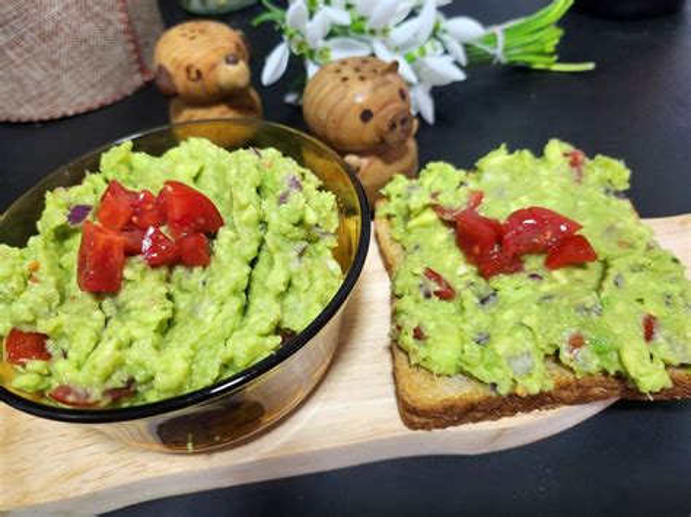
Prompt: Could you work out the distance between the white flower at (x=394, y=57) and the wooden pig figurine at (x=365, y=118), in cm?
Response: 8.0 cm

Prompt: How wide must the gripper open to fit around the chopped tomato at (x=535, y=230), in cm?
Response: 1.7 cm

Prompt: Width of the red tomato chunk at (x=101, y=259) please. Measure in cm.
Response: 1.6 cm

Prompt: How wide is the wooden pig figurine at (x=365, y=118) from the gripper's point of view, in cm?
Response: 5.3 cm

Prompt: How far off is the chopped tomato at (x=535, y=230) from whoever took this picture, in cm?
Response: 36.4 cm

